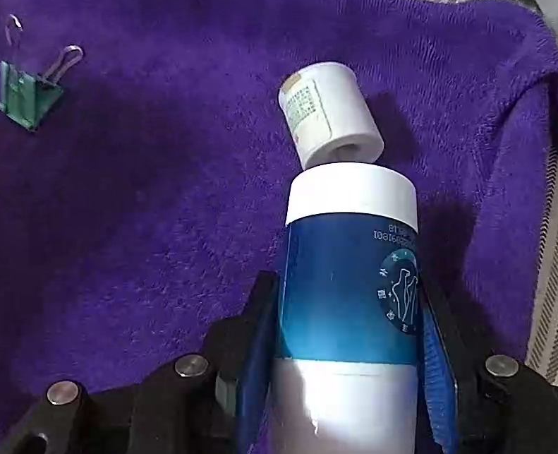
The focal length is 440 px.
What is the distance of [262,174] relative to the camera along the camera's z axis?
0.16 meters

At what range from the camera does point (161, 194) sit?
0.16 m

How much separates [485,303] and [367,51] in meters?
0.10

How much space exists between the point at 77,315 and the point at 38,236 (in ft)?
0.14

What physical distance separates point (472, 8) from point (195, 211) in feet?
0.42

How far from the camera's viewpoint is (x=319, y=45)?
0.16 m

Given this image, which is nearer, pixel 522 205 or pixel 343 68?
pixel 522 205

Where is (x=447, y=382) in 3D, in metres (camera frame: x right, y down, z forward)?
(0.030, 0.030, 0.073)

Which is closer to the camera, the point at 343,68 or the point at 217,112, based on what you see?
the point at 343,68

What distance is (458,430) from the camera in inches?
2.48

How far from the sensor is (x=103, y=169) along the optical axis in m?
0.17

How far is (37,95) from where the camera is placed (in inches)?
7.15

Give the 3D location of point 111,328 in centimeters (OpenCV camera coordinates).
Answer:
(-6.1, 3.8, 14.7)

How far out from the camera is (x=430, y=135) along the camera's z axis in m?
0.15

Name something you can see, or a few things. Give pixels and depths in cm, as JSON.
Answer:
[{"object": "roll", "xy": [329, 116], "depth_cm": 13.3}, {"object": "clip", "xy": [27, 95], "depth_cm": 18.2}]

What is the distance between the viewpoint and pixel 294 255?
0.337 ft

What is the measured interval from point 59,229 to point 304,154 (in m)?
0.11

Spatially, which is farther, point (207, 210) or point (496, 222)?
point (207, 210)
